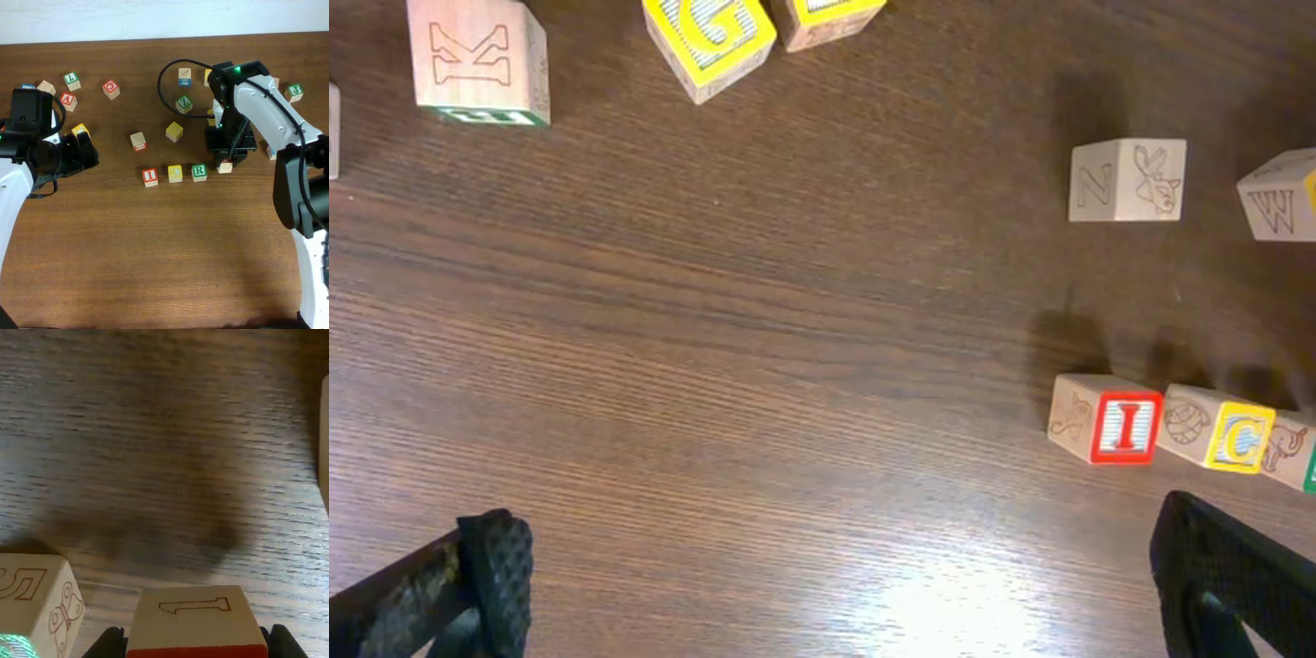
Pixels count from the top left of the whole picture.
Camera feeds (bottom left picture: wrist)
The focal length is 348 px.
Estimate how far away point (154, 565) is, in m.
0.112
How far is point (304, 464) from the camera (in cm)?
8.4
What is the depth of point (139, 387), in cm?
7.7
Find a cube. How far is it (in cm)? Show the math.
Position in the image: (196, 639)
Opposite edges: (127, 649), (267, 649)
Span in the image = 267 - 127 = 140 px
Physical span ≈ 2.9 cm
Distance from the camera = focal length · physical span / span in the image = 348 · 2.9 / 140 = 7.2 cm
